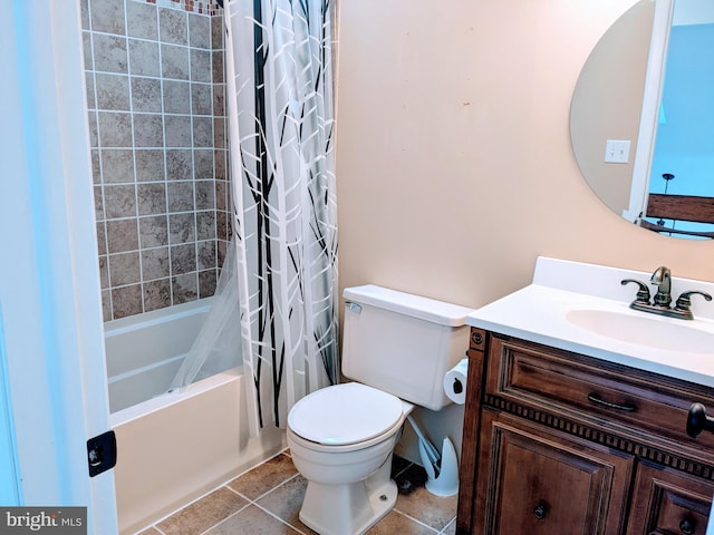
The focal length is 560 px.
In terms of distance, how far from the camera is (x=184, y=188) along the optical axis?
2.82 meters

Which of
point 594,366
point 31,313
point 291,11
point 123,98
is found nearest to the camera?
point 31,313

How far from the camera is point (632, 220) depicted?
1.75m

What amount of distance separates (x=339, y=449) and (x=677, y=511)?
95 centimetres

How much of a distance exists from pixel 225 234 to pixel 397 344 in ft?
4.19

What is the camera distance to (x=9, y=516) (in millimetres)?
630

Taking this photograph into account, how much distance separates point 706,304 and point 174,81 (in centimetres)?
239

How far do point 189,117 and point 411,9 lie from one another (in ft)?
4.14

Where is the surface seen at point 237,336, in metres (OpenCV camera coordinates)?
(-0.50, 0.28, 2.32)

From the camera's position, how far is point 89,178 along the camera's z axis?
621mm

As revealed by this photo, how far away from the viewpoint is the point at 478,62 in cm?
197

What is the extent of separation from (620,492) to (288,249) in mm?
1396

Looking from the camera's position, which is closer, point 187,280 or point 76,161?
point 76,161

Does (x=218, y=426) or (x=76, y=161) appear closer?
(x=76, y=161)

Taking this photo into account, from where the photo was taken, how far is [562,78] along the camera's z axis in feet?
5.89

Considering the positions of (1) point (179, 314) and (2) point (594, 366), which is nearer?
(2) point (594, 366)

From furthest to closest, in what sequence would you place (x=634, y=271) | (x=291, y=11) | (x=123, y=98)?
(x=123, y=98)
(x=291, y=11)
(x=634, y=271)

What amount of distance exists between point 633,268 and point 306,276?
4.01ft

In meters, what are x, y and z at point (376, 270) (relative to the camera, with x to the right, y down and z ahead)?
(0.08, 0.01, 2.40)

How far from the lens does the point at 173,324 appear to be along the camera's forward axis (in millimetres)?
2838

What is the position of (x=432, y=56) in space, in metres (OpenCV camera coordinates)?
(0.28, -0.78, 2.06)

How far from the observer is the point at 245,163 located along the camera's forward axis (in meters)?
2.06

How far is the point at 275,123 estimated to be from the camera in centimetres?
210
